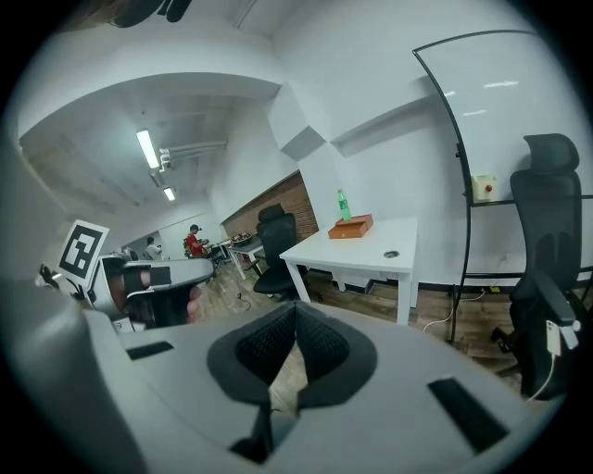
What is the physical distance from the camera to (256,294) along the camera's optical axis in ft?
6.61

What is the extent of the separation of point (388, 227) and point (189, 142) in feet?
12.36

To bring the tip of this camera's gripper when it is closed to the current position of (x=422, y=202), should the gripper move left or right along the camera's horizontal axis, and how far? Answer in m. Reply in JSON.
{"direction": "right", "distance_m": 0.953}

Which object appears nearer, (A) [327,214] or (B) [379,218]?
(B) [379,218]

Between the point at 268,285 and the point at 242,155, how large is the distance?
86.58 inches

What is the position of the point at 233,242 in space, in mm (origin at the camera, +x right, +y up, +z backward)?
(-997, -135, -2087)

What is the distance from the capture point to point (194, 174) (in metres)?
3.81

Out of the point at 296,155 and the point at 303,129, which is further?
the point at 296,155

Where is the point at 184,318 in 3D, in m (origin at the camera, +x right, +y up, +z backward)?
(-0.141, -0.107, -0.132)

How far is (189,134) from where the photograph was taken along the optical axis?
6.699 ft

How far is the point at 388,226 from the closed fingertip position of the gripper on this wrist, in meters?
0.94

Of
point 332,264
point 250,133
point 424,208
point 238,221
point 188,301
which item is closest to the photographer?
point 188,301

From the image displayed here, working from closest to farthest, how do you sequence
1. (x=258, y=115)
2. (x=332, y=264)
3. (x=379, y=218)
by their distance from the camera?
(x=332, y=264) → (x=379, y=218) → (x=258, y=115)

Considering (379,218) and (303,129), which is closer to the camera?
(303,129)

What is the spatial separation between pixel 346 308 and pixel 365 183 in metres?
1.17

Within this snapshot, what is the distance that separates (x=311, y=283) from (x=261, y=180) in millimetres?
1690

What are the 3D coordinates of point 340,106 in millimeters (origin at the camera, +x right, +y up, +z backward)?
(341, 976, -825)

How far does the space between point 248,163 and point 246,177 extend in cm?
31.0

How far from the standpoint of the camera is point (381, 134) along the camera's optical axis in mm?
838

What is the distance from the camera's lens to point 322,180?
120.6cm

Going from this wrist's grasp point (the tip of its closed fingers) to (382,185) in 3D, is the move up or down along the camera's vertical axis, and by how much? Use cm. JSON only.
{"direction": "up", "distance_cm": 44.8}

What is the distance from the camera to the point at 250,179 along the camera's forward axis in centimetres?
225.4

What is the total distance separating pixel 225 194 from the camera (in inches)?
140.09

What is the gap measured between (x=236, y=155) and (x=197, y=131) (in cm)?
105.4

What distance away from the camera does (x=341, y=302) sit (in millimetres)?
1306

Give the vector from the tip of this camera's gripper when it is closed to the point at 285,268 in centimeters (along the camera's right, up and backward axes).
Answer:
(-10.8, -34.1, -140.9)

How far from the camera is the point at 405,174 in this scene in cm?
84.3
